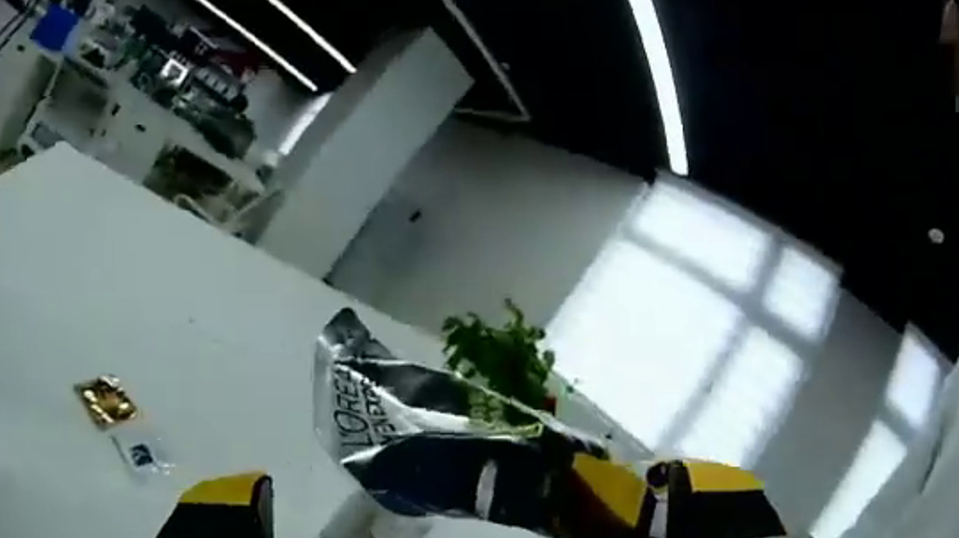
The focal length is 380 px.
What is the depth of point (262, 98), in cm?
441.6
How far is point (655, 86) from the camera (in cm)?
168.9
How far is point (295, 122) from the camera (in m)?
4.88
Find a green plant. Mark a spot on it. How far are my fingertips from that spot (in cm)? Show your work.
Where the fingertips would meet: at (455, 441), depth ≈ 12.4 cm
Green plant: at (503, 357), depth ≈ 107.8 cm
Forward = object depth − fingertip depth = 107.8 − 12.4 = 95.4 cm
Right of the fingertips ≈ 11.9 cm
Down from the fingertips ≈ 12.8 cm
Straight-line distance = √(forward² + right² + down²) = √(95.4² + 11.9² + 12.8²) = 97.0 cm
